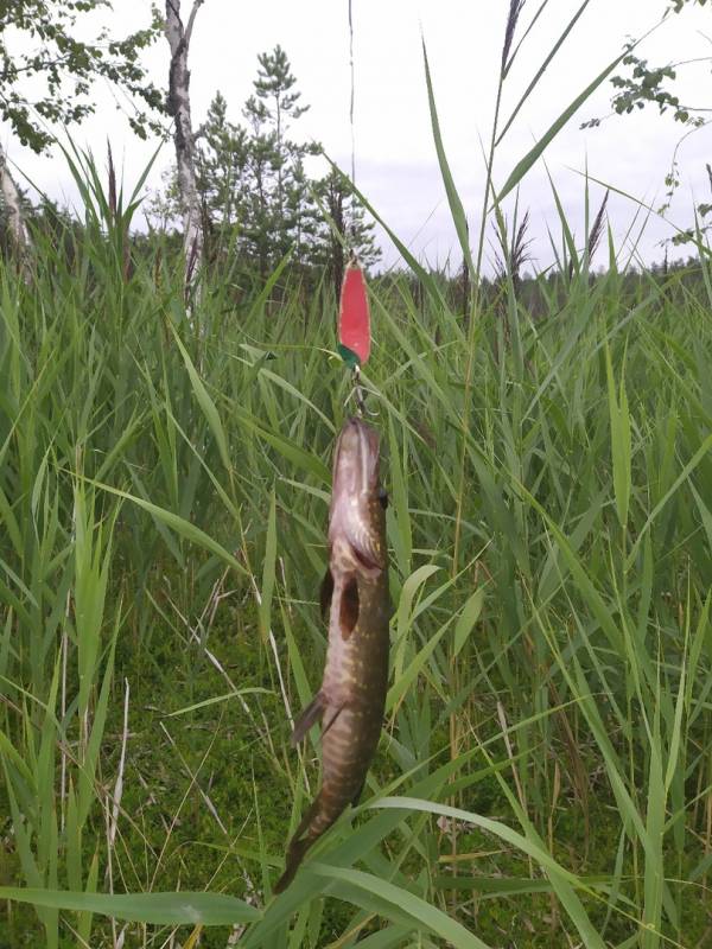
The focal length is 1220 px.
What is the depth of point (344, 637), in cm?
64.6
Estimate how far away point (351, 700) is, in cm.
66.4
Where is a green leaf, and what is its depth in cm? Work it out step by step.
Pixel: (554, 131)
Edges: (497, 202), (627, 50)
Size in the image = sqrt((627 - 497)^2 + (202 - 50)^2) = 200 px
Actual size: about 20.0 cm
Distance = focal length * actual size / size in the image = 1220 * 20.0 / 200 = 122.0 cm
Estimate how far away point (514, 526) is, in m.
1.665
